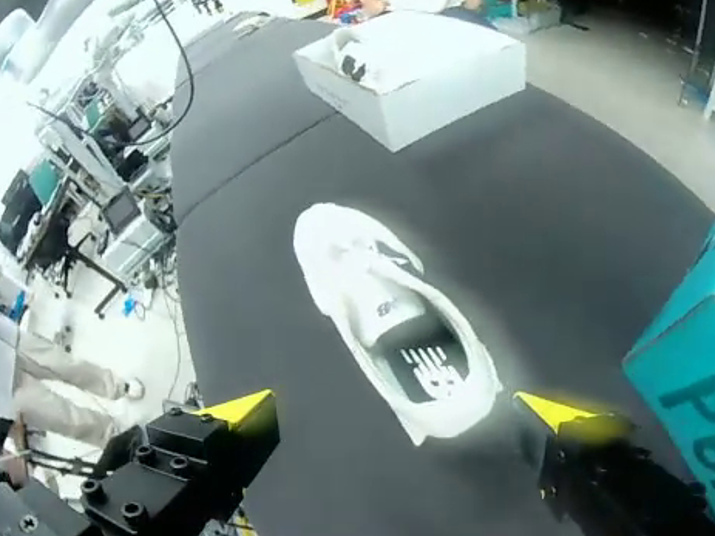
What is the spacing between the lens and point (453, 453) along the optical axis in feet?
0.803

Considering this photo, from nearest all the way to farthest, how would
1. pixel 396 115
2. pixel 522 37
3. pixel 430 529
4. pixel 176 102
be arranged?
pixel 430 529
pixel 396 115
pixel 176 102
pixel 522 37

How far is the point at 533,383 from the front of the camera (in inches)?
9.89

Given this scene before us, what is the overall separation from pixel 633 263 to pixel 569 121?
26.7 centimetres

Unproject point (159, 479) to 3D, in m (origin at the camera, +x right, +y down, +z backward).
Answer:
(-0.054, 0.053, -0.060)

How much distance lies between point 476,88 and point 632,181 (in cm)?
27.2

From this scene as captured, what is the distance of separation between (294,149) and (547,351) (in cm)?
49.9

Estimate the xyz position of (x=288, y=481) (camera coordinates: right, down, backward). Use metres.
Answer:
(-0.077, 0.212, -0.273)

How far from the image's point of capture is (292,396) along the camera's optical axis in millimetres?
320

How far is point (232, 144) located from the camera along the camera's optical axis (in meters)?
0.643

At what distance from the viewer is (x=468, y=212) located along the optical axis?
36.6 centimetres

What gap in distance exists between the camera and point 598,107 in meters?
1.404

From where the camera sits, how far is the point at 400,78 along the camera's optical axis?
46.2cm

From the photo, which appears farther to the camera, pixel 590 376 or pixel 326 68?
pixel 326 68

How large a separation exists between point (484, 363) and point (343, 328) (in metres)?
0.107

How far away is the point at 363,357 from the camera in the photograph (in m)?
0.233

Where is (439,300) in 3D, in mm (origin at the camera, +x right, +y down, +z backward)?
(60, 24, -236)

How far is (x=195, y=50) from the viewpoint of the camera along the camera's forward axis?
188.4 cm

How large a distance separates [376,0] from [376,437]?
1606 mm

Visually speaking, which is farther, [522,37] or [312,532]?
[522,37]

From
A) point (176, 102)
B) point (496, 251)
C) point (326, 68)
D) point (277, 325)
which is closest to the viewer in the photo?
point (496, 251)

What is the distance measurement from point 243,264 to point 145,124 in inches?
120.27

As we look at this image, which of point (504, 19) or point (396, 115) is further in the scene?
point (504, 19)
